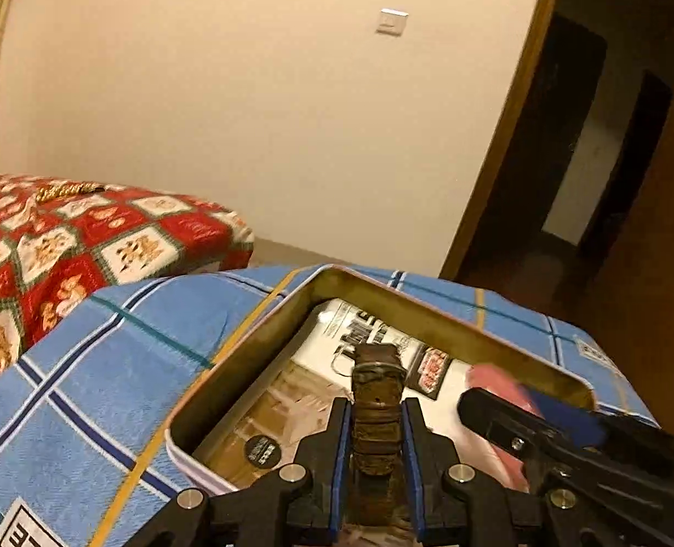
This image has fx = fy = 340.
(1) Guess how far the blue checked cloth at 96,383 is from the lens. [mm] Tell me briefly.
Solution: Maybe 148 millimeters.
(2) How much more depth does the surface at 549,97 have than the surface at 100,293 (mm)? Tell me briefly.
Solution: I'd say 1777 millimeters.
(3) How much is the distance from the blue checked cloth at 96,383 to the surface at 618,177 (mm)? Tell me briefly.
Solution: Estimated: 3260 millimeters.
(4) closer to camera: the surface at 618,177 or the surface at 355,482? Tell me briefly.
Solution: It looks like the surface at 355,482 is nearer.
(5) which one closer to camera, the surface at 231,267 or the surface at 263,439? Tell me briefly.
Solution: The surface at 263,439 is nearer.
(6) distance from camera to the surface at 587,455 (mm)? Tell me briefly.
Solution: Around 70 millimeters.
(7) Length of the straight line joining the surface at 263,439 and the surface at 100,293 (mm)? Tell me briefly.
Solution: Approximately 161 millimeters.
